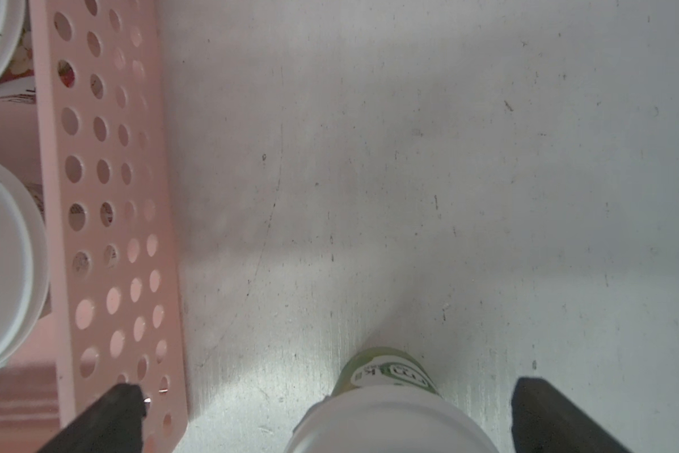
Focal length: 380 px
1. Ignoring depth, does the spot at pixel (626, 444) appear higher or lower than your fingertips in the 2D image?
Lower.
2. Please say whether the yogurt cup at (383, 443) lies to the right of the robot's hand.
Yes.
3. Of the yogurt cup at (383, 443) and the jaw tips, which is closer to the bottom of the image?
The yogurt cup at (383, 443).
